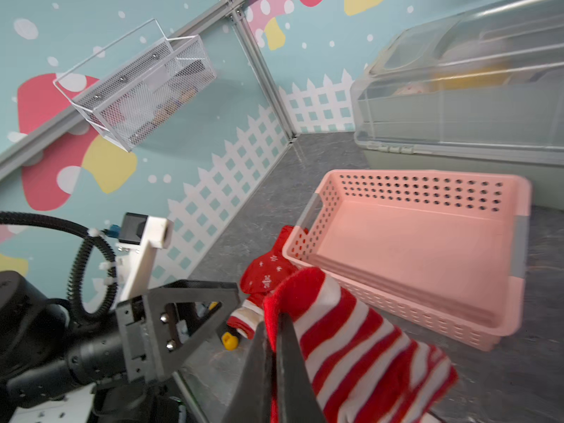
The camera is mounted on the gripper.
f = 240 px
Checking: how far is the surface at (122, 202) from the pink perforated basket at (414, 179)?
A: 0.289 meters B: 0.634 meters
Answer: B
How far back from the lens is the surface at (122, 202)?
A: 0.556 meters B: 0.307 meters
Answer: A
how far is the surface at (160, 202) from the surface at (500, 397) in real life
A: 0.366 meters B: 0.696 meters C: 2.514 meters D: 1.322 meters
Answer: B
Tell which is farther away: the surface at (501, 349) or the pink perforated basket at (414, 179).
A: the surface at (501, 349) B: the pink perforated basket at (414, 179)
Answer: B
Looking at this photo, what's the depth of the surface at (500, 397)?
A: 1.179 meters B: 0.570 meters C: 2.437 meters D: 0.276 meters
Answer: D
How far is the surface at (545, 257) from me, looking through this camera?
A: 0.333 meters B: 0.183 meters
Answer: A
